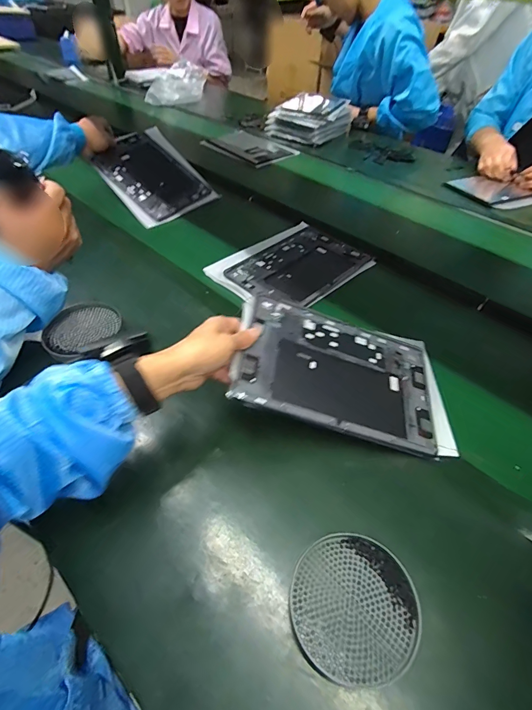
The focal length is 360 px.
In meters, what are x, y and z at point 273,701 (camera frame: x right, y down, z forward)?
(0.006, 0.284, 0.297)

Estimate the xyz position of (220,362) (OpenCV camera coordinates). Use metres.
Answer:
(-0.049, 0.008, 0.390)

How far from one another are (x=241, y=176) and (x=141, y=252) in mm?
1087

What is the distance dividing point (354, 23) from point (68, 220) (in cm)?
142.9

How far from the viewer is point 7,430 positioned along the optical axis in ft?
0.999

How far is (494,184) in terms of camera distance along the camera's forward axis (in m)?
1.033

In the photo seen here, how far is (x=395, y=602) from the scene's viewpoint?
0.334 meters

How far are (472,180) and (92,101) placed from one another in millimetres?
1601

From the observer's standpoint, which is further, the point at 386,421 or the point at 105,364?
the point at 386,421

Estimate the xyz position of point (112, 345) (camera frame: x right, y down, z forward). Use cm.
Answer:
(-15.7, -1.0, 37.1)

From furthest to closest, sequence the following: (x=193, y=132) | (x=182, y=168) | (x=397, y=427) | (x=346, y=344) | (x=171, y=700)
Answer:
(x=193, y=132), (x=182, y=168), (x=346, y=344), (x=397, y=427), (x=171, y=700)

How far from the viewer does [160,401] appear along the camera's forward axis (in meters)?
0.378

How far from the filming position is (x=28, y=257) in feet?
1.507

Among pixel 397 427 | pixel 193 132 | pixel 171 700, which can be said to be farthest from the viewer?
pixel 193 132

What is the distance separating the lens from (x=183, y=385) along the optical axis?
383mm

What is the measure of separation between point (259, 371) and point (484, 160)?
3.483 feet

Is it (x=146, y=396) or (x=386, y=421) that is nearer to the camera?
(x=146, y=396)

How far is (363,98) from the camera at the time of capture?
1.334m

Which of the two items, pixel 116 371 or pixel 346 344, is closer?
pixel 116 371

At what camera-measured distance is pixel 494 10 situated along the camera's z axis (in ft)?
4.013

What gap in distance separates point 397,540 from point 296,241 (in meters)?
0.580

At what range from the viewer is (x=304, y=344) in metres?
0.469

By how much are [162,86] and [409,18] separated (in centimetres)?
89.9
